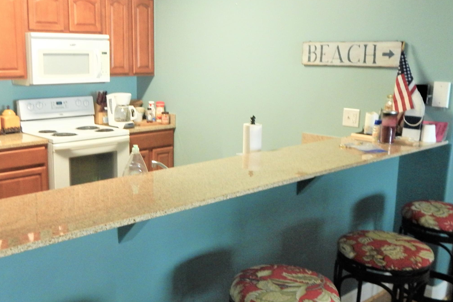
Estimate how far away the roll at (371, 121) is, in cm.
320.9
